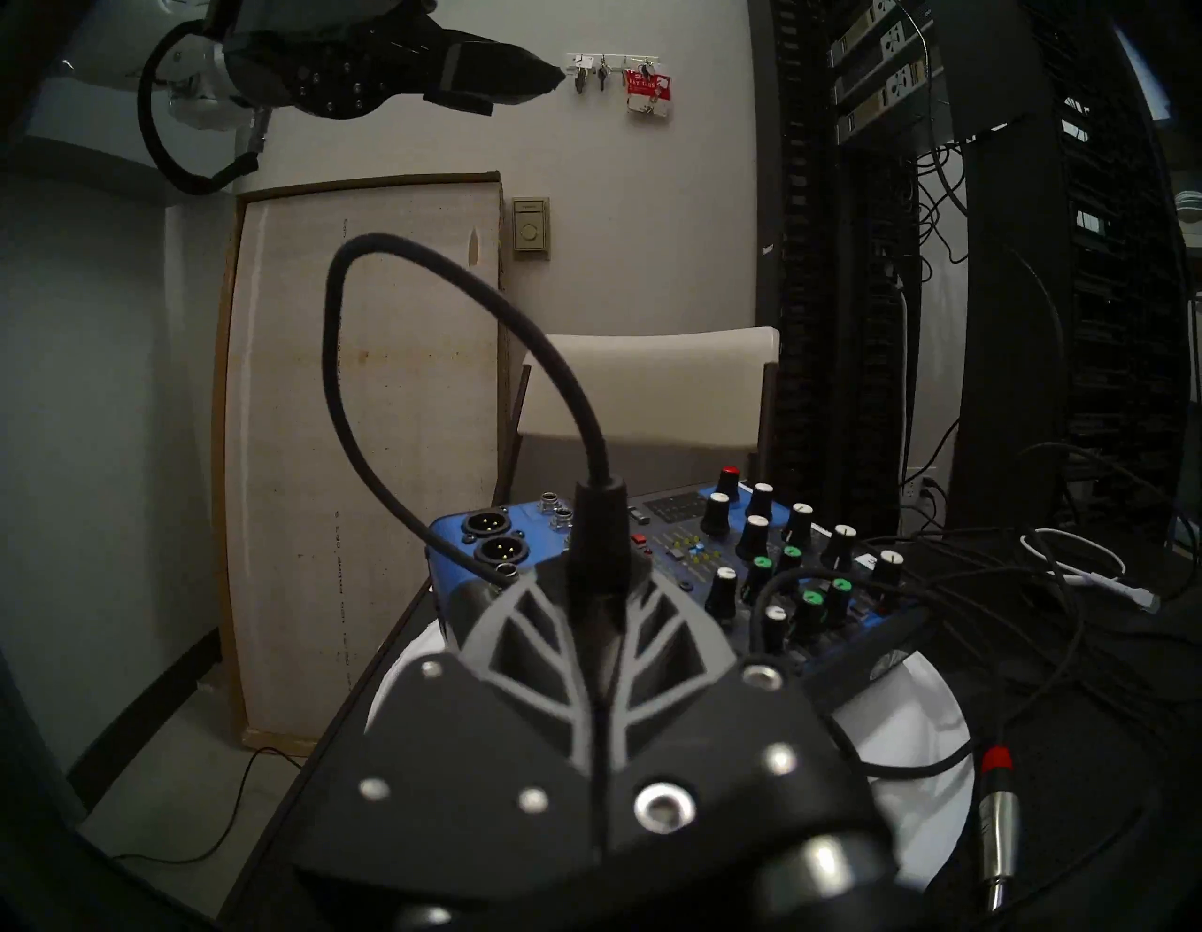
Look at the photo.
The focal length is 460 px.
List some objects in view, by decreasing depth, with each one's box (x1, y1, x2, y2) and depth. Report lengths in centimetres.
1. beige wall switch: [512, 198, 549, 253]; 99.7 cm
2. red white tag: [625, 69, 671, 116]; 95.3 cm
3. black server rack: [748, 0, 921, 535]; 92.8 cm
4. white wooden panel: [225, 183, 500, 738]; 90.7 cm
5. beige folding chair: [493, 327, 779, 505]; 75.4 cm
6. blue audio mixer: [429, 467, 927, 711]; 22.2 cm
7. white round plate: [834, 652, 974, 888]; 15.3 cm

